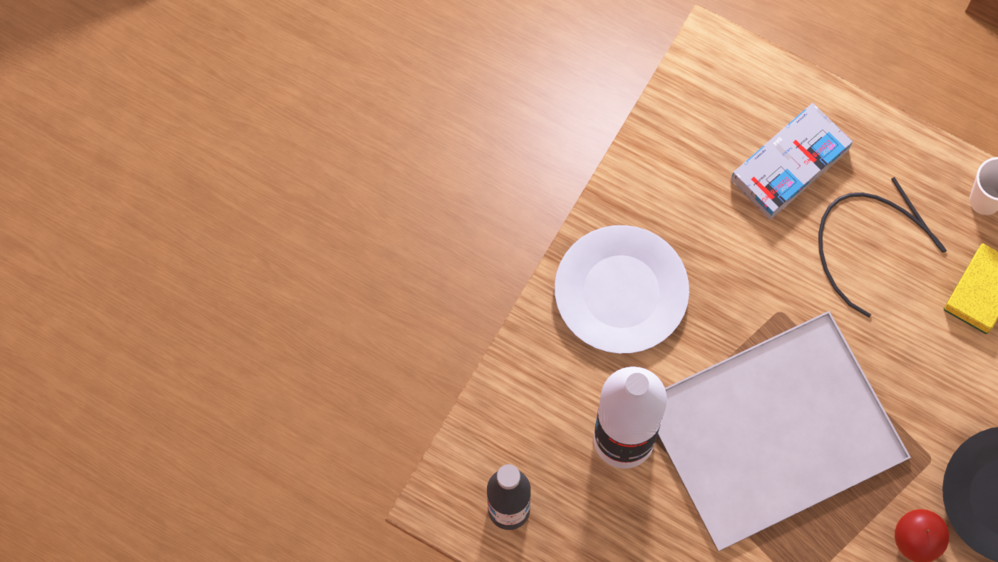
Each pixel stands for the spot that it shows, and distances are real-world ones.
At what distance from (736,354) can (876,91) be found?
133.2cm

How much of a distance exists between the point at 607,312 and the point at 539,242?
105.3cm

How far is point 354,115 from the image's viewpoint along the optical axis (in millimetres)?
3897

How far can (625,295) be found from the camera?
2.77 m

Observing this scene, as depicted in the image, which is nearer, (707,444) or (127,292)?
(707,444)

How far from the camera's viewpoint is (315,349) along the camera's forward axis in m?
3.74

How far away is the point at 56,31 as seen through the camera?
3.96 meters

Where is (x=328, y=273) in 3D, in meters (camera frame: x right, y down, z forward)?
(-0.344, -0.015, 3.791)

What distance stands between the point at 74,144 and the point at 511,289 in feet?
3.14

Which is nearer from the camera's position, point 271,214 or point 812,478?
point 812,478

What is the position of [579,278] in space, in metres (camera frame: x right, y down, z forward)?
(0.120, -0.004, 2.779)

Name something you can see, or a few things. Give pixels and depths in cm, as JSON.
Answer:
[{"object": "sponge", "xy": [977, 292], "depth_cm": 274.5}]

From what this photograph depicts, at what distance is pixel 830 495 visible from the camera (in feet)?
8.76

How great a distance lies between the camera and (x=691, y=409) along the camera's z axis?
2.72 meters

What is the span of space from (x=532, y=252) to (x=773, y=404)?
115.3 cm

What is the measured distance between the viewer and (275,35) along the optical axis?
395.4 centimetres

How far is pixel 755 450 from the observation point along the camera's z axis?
2.70 metres
